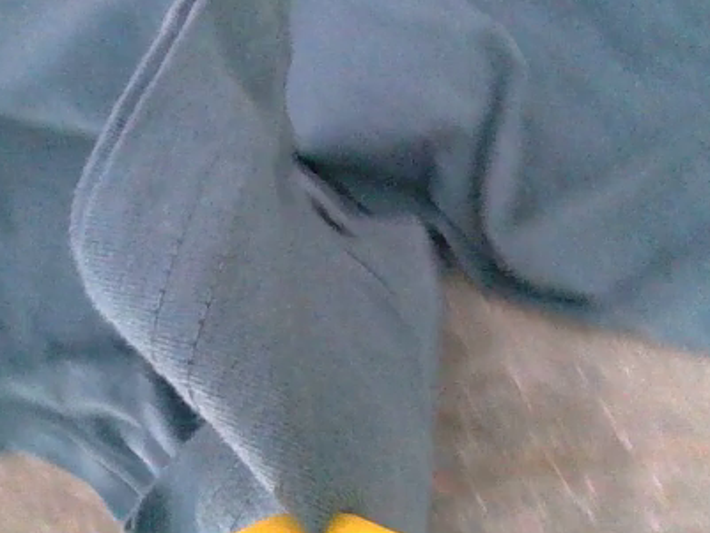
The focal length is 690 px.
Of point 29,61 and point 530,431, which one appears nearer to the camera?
point 29,61

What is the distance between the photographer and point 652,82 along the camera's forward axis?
279 millimetres

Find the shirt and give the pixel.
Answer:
(277, 224)

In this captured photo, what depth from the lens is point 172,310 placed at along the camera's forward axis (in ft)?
0.314

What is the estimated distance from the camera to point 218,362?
0.095 meters

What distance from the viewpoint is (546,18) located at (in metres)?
0.289

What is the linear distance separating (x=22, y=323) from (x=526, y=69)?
255 mm

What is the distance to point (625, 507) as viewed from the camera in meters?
0.268

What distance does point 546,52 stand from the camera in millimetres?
284

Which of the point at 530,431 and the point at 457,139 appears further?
the point at 530,431

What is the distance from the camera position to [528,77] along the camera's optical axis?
0.847ft

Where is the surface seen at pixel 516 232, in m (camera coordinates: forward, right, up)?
(0.269, 0.061, 0.013)

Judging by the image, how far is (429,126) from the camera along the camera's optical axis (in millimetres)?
255

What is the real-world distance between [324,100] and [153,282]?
0.176 metres

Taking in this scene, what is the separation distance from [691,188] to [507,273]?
0.247 ft

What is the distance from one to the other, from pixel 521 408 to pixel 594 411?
0.028 metres

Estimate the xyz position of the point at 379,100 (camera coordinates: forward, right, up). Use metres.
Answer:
(0.256, 0.009, 0.061)

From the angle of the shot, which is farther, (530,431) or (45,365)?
(45,365)
